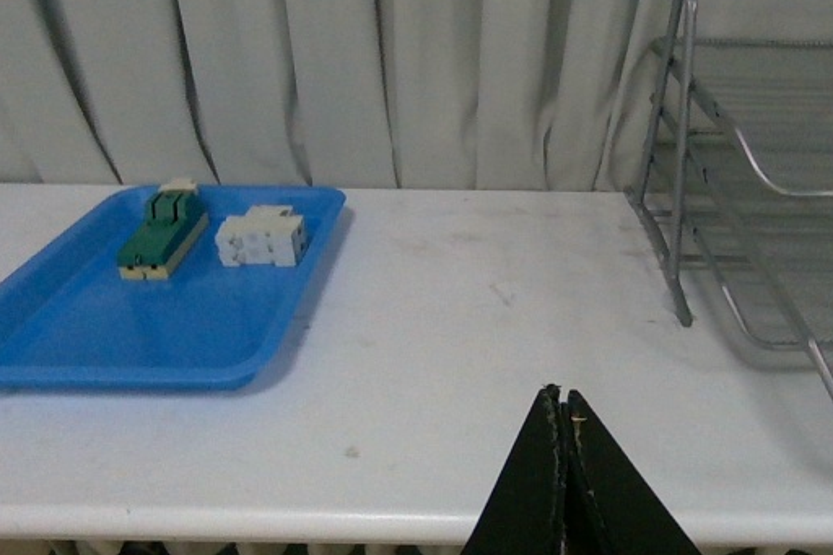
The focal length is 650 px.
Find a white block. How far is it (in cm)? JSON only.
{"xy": [259, 236], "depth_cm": 62.8}
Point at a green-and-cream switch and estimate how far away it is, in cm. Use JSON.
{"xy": [163, 230], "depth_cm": 64.3}
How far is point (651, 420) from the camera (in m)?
0.467
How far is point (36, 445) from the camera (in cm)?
44.4
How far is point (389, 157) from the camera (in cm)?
77.7
